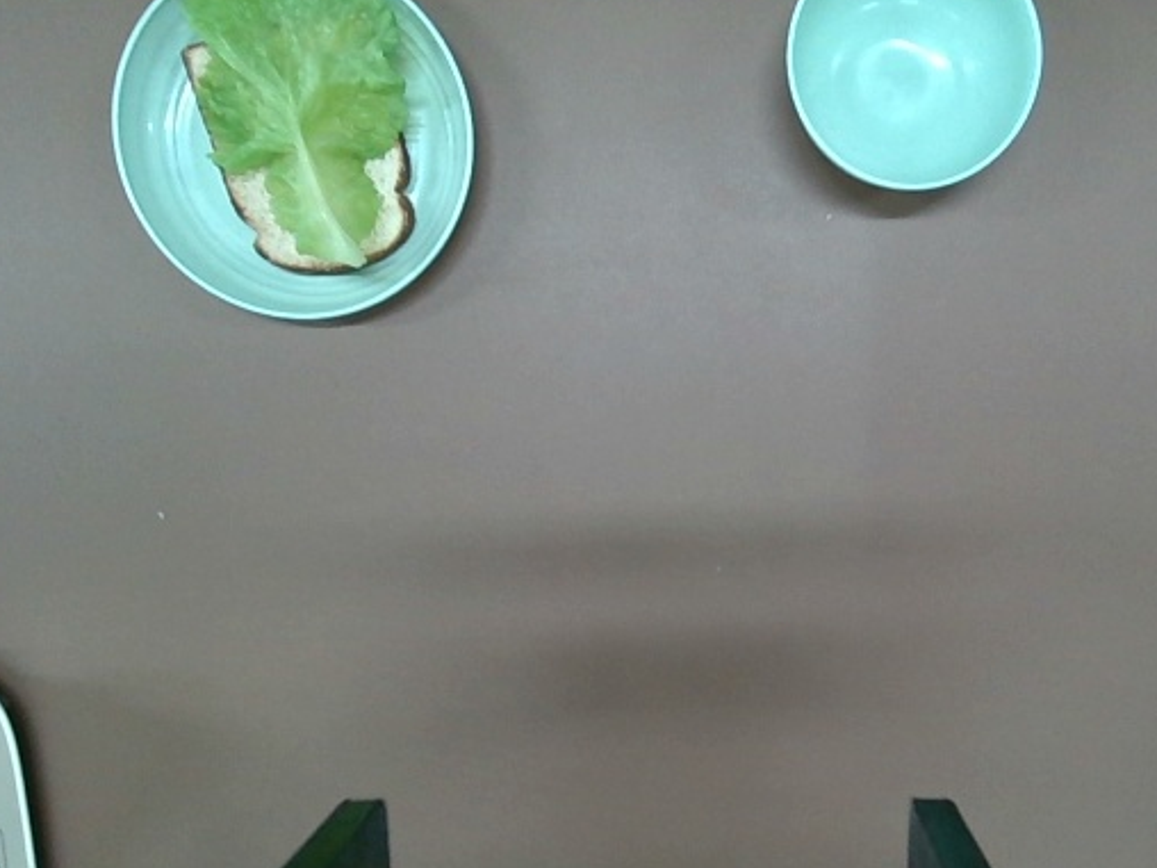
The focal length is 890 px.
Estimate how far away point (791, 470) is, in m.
0.538
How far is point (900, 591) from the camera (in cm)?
55.1
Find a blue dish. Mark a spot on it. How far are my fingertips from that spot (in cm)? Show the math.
Where the fingertips would meet: at (650, 819), depth ≈ 16.4 cm
Blue dish: at (914, 48), depth ≈ 49.2 cm
Ahead = object depth - fingertip depth = 49.2 - 16.4 = 32.8 cm
Right of the fingertips ≈ 12.7 cm
Down from the fingertips ≈ -30.7 cm
Distance = √(ahead² + right² + down²) = √(32.8² + 12.7² + (-30.7)²) = 46.7 cm
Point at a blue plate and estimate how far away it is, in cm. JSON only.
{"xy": [160, 140], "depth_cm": 49.5}
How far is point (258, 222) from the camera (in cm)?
49.4
